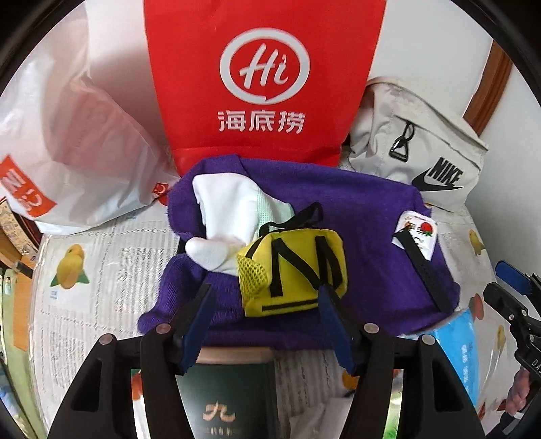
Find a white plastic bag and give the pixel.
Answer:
(78, 162)

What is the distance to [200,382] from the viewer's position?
10.6 centimetres

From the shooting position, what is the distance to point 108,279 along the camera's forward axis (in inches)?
7.35

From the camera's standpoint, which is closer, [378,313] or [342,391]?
[342,391]

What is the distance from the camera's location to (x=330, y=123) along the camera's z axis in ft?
0.684

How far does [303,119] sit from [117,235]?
26.6cm

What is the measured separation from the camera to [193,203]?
0.660 feet

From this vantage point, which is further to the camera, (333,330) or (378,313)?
(378,313)

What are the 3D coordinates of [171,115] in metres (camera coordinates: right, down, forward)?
(-0.105, -0.132, 0.184)

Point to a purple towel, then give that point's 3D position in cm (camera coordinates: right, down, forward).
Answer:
(355, 216), at (11.9, -2.4, 26.1)

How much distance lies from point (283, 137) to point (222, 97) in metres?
0.086

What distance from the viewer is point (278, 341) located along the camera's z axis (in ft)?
0.485

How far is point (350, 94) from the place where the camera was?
0.573ft

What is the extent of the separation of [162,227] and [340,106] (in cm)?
25.2

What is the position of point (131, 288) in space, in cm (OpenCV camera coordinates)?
(-14.9, 5.9, 18.8)

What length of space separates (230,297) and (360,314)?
0.451ft

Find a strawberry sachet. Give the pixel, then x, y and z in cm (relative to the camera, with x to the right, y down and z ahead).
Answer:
(418, 236), at (21.2, 0.3, 23.5)

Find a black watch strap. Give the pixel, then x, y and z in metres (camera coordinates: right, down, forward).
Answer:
[423, 267], at (0.208, 0.044, 0.216)

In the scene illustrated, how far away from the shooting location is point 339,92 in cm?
17.3

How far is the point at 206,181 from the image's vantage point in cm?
19.2

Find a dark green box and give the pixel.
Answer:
(227, 398)

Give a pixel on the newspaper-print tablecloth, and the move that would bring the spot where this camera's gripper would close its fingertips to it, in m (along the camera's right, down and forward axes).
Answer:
(101, 287), offset (-0.193, 0.027, 0.050)

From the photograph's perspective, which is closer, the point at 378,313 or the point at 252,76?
the point at 252,76
